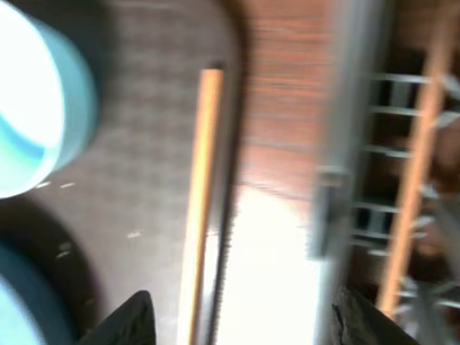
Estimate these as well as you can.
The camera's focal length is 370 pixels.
Lining my fingers up with the brown tray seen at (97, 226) takes a sideways move of four inches left.
By my estimate, the brown tray is eleven inches from the camera.
